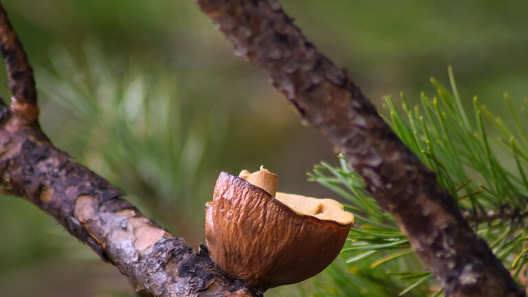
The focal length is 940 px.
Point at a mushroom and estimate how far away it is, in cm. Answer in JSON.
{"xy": [271, 230], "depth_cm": 32.9}
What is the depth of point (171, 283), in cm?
33.9
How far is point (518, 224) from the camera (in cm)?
39.8
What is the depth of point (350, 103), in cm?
28.0
